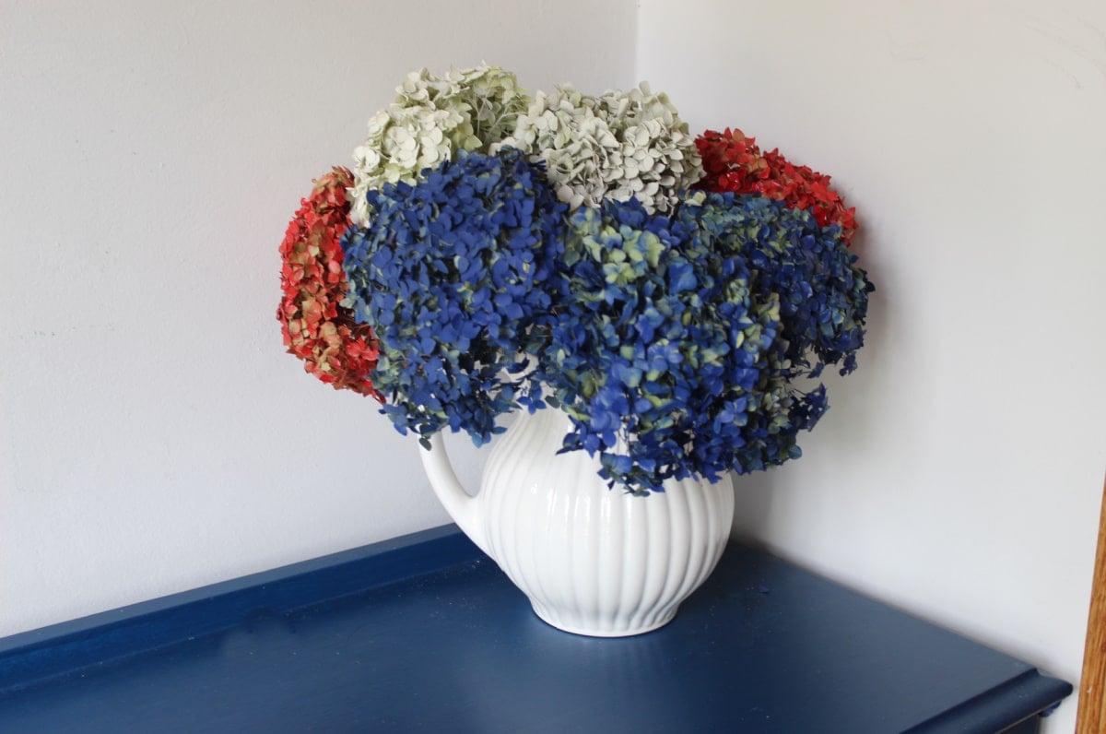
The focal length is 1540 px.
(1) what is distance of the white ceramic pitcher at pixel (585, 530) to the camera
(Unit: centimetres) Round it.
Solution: The camera is 122 cm from the white ceramic pitcher at pixel (585, 530).
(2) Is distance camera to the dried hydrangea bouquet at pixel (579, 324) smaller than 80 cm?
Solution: No
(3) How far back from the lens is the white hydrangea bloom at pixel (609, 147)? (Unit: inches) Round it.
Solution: The depth is 46 in.
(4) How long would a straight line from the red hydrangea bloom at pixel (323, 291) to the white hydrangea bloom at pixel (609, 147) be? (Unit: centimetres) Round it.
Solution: That's roughly 25 cm.
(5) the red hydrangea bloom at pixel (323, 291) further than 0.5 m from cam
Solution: Yes
